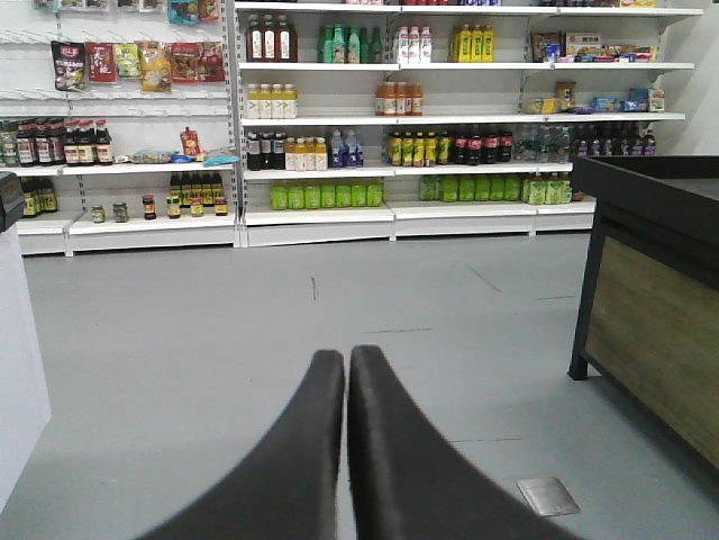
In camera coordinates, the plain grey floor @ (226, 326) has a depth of 224cm.
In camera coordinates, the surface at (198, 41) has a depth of 317cm.
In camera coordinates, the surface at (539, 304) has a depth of 247cm.
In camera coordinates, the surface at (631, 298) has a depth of 160cm.
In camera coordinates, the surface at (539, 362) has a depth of 199cm.
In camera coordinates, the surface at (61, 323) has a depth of 225cm.
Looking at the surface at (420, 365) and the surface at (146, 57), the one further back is the surface at (146, 57).
